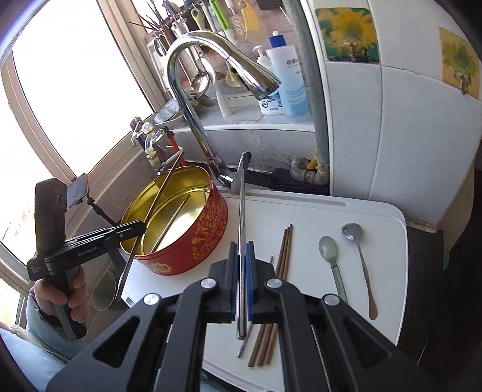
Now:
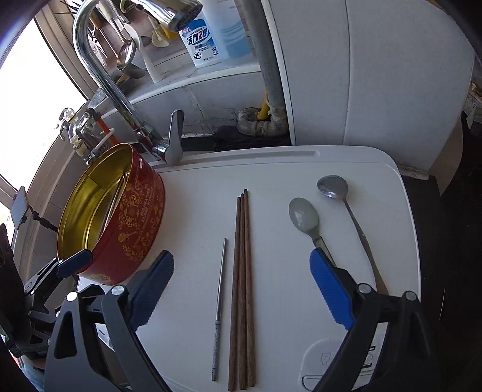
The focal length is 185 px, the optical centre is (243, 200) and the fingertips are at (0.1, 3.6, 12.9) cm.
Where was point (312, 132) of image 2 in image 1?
[346, 187]
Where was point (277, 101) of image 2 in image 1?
[324, 160]
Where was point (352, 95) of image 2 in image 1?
[378, 162]
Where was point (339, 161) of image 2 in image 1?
[361, 213]
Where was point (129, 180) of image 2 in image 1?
[208, 199]
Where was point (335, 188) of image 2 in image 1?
[354, 233]
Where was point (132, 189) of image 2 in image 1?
[209, 207]
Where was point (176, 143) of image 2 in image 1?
[241, 178]
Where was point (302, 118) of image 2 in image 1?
[340, 176]
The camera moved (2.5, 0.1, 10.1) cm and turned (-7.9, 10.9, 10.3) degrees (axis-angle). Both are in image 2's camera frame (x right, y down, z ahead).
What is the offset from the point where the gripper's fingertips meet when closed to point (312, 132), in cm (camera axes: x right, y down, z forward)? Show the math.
In image 1: (346, 187)
Lens distortion: too large to triangulate
Estimated depth ~ 27.6 cm
Right of the camera ~ 11.5 cm
Down from the camera ~ -11.3 cm
Offset = (right, down, depth) - fingertips = (11.5, -11.3, 27.6) - (0.1, 3.6, 12.9) = (11.4, -14.9, 14.7) cm
Between the fingers? no
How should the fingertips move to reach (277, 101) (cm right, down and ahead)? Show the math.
In image 1: (324, 160)
Lens distortion: too large to triangulate
Estimated depth ~ 26.3 cm
Right of the camera ~ 5.5 cm
Down from the camera ~ -16.0 cm
Offset = (right, down, depth) - fingertips = (5.5, -16.0, 26.3) - (0.1, 3.6, 12.9) = (5.4, -19.6, 13.4) cm
Between the fingers? no
